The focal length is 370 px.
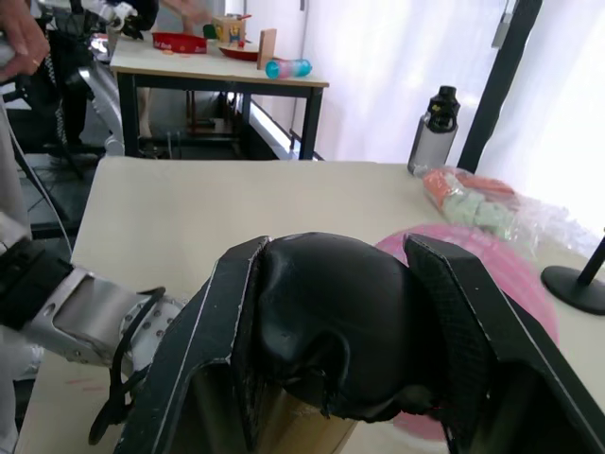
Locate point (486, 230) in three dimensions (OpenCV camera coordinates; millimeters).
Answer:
(299, 12, 597)

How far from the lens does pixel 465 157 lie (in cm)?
99.3

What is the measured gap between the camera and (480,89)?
97.8 centimetres

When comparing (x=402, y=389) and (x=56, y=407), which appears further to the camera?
(x=56, y=407)

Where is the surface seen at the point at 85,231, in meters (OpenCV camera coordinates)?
(-0.305, 0.012, 0.508)

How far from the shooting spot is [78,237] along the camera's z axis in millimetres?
494

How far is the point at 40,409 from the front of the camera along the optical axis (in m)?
0.292

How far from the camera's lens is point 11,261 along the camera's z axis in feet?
0.813

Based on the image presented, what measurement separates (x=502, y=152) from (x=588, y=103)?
209mm

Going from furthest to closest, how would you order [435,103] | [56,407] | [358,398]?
[435,103] → [56,407] → [358,398]

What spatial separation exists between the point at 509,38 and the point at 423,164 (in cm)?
37.3

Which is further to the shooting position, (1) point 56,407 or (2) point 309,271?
(1) point 56,407

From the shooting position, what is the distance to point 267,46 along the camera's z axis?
1576 mm

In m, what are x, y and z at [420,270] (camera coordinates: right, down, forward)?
(0.027, 0.011, 0.084)

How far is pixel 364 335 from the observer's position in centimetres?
6.5

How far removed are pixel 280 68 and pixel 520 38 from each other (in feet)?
2.756

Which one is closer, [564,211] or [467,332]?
[467,332]

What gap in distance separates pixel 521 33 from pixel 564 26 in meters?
0.086

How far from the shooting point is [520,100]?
2.867ft

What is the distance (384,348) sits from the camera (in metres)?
0.064

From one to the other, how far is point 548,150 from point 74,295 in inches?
36.64

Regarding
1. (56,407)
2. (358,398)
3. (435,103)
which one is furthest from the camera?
(435,103)

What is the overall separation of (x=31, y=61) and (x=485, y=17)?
1.013 m
